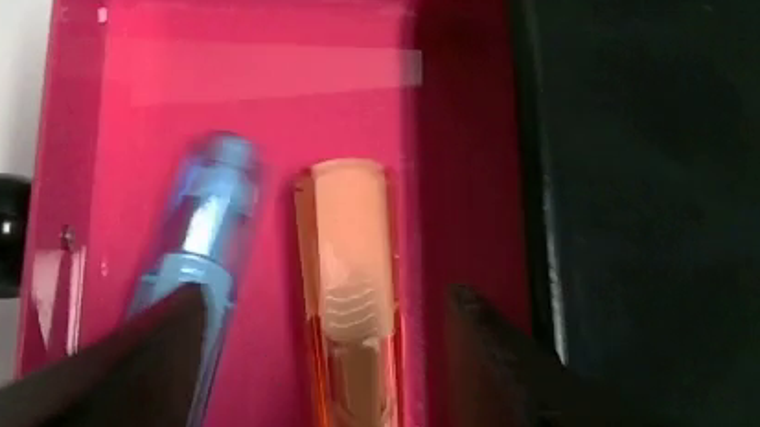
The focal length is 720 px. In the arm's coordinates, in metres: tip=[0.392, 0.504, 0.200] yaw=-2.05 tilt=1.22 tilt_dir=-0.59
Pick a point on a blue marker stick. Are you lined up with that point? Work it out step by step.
Blue marker stick: at (199, 229)
Where the gripper would land if it went straight down: (281, 333)
Gap right in the image: about -0.024 m
Gap up in the image: about 0.020 m
Image right, in the arm's axes = (cos(yaw), sin(yaw)) = (cos(-2.05), sin(-2.05)) = (-0.461, -0.887)
Image up, in the arm's axes = (-sin(yaw), cos(yaw)) = (0.887, -0.461)
Move = gap right * image right + gap up * image up = -0.024 * (-0.461, -0.887) + 0.020 * (0.887, -0.461) = (0.029, 0.012) m
Goal = tip + move = (0.392, 0.504) + (0.029, 0.012) = (0.421, 0.516) m
Distance to move = sqrt(0.029^2 + 0.012^2) = 0.031 m
Lined up (within 0.02 m)? 0.031 >= 0.02, so no
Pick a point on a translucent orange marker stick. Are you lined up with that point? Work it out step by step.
Translucent orange marker stick: at (352, 321)
Where the gripper would land if it went straight down: (281, 333)
Gap right in the image: about 0.016 m
Gap up in the image: about 0.002 m
Image right, in the arm's axes = (cos(yaw), sin(yaw)) = (cos(-2.05), sin(-2.05)) = (-0.461, -0.887)
Image up, in the arm's axes = (-sin(yaw), cos(yaw)) = (0.887, -0.461)
Move = gap right * image right + gap up * image up = 0.016 * (-0.461, -0.887) + 0.002 * (0.887, -0.461) = (-0.006, -0.015) m
Goal = tip + move = (0.392, 0.504) + (-0.006, -0.015) = (0.386, 0.489) m
Distance to move = sqrt((-0.006)^2 + (-0.015)^2) = 0.016 m
Lined up (within 0.02 m)? 0.016 < 0.02, so yes
